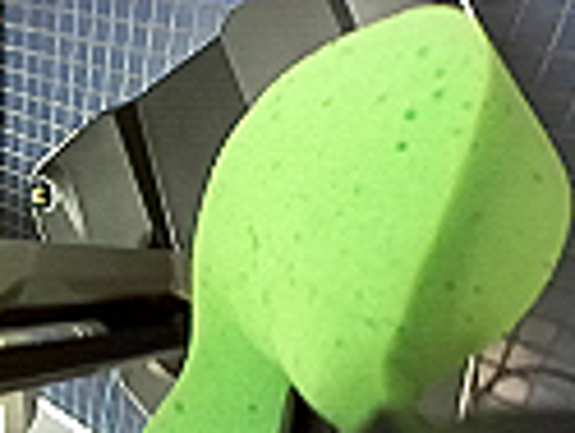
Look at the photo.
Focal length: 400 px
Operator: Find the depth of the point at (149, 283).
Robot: 28.7 cm.
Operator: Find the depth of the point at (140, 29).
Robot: 80.6 cm.
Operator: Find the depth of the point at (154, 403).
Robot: 55.5 cm.
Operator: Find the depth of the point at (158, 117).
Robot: 56.8 cm.
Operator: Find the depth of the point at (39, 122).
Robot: 97.9 cm.
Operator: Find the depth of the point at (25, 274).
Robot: 20.9 cm.
